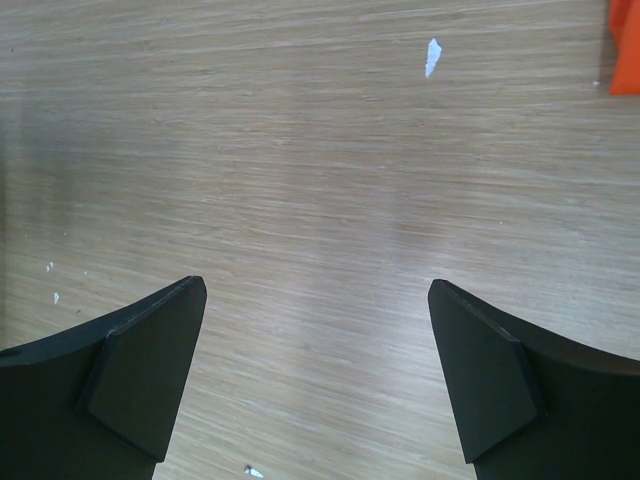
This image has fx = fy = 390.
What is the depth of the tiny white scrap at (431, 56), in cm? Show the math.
Real span ~ 2.7 cm
Opposite edges: (426, 75), (437, 41)
Span in the image = sqrt((437 - 426)**2 + (75 - 41)**2) = 36 px
Depth = focal length * real span / span in the image = 390 * 2.7 / 36 = 29.2 cm
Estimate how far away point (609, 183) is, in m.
0.274
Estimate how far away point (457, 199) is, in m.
0.314
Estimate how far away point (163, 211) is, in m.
0.433
